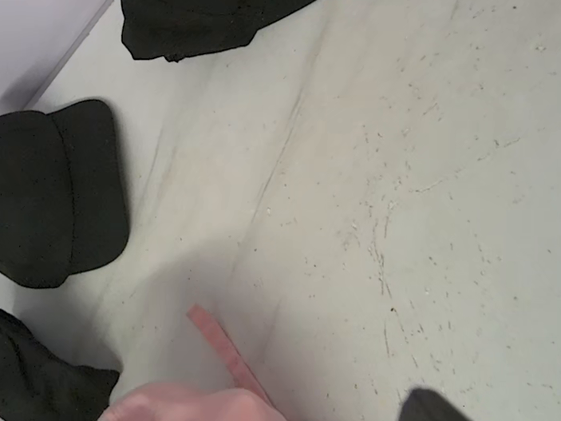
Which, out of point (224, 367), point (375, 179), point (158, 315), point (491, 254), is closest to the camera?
point (491, 254)

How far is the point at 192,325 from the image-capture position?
0.52 metres

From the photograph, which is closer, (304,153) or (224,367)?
(304,153)

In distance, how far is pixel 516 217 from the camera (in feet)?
1.19

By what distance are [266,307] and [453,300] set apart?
0.14 meters

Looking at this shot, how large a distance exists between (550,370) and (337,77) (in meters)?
0.20

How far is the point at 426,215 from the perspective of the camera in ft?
1.28

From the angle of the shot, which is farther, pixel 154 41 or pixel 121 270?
pixel 121 270

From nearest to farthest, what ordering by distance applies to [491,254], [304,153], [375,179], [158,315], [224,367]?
[491,254]
[375,179]
[304,153]
[224,367]
[158,315]

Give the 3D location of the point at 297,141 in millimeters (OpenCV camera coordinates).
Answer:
(10, -52, 440)

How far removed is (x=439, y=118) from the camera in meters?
0.38

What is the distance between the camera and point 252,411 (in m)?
0.38

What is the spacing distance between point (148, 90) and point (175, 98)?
1.62 inches

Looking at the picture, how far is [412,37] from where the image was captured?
1.255ft

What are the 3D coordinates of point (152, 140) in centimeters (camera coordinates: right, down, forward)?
(-13.1, -6.6, 53.6)

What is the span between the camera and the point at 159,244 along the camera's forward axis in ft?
1.76

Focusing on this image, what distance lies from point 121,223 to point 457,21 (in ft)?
1.17

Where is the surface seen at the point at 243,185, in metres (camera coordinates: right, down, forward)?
(-0.034, -0.021, 0.472)

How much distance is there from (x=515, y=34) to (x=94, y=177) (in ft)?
1.30

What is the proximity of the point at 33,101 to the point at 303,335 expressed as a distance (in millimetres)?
476

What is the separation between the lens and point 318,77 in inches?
16.74

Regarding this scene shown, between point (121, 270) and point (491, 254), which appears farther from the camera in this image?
point (121, 270)

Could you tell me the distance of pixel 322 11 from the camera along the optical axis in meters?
0.42
